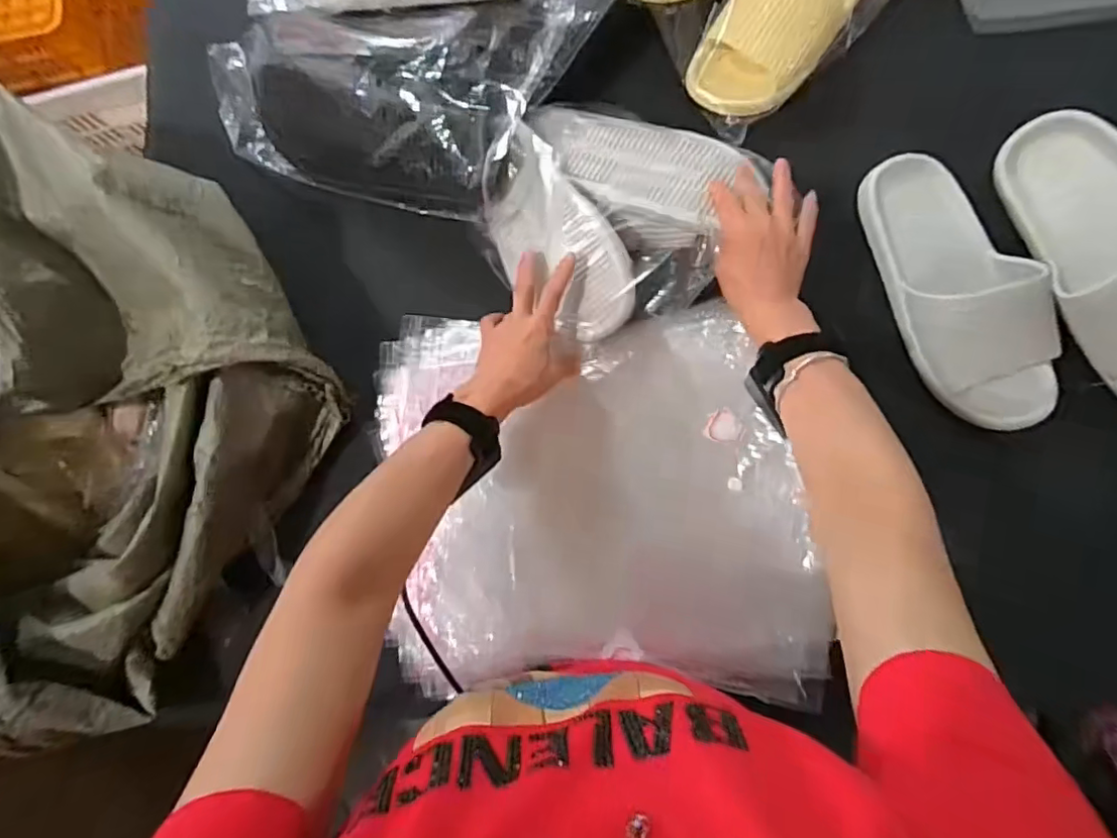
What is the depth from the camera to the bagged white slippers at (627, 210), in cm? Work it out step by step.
Opposite edges: (486, 204), (705, 287)
Real size across the line of sight ≈ 22.0 cm
Apparent size = √((705 - 486)² + (287 - 204)²) = 234 px
Focal length ≈ 590 px
Distance from the camera = focal length × real size / apparent size = 590 × 22.0 / 234 = 55.5 cm
